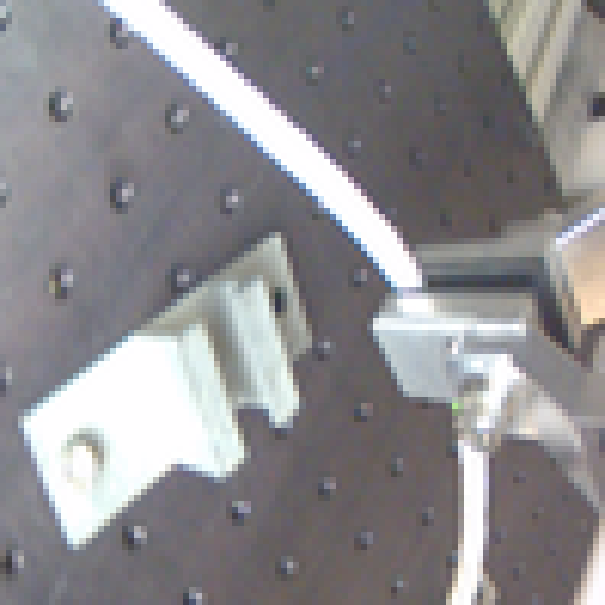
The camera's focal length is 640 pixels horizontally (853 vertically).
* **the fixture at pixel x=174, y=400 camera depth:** 0.160 m
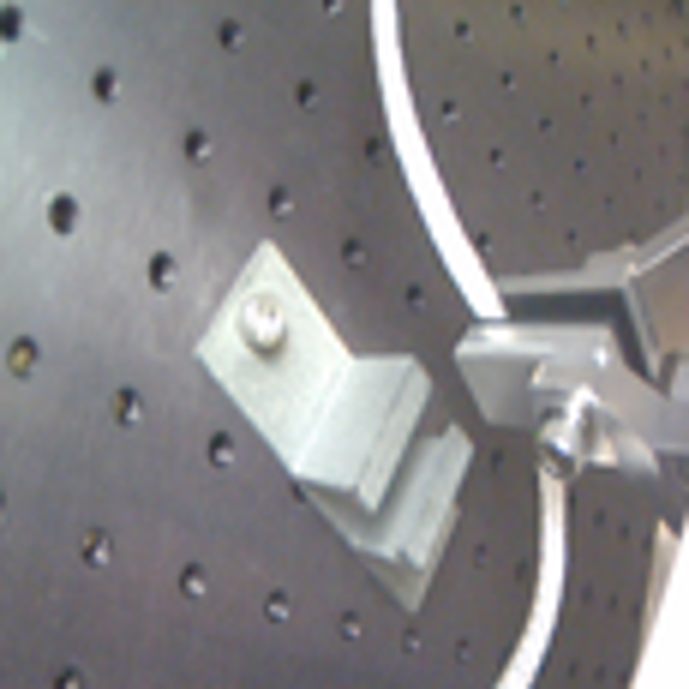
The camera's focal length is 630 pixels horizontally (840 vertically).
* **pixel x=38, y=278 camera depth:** 0.124 m
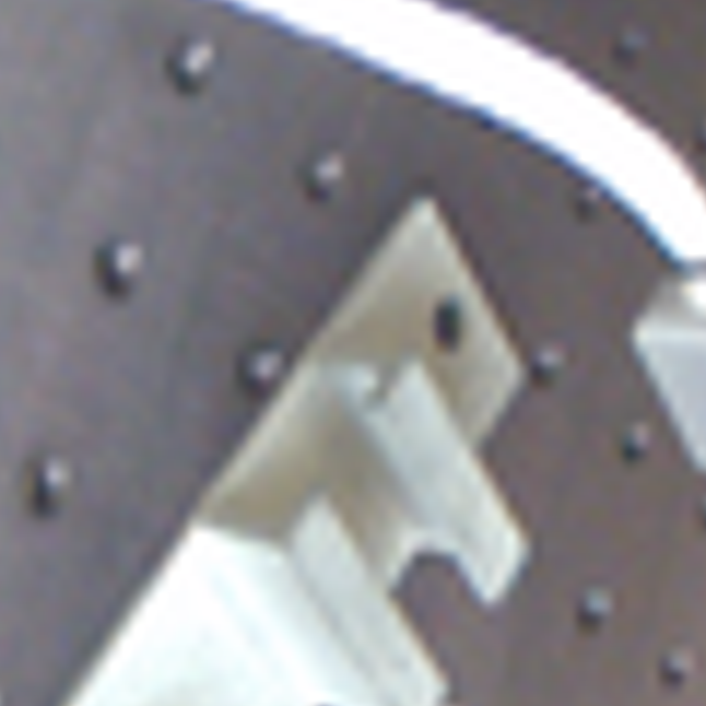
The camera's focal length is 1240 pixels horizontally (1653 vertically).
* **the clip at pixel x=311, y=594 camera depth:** 0.155 m
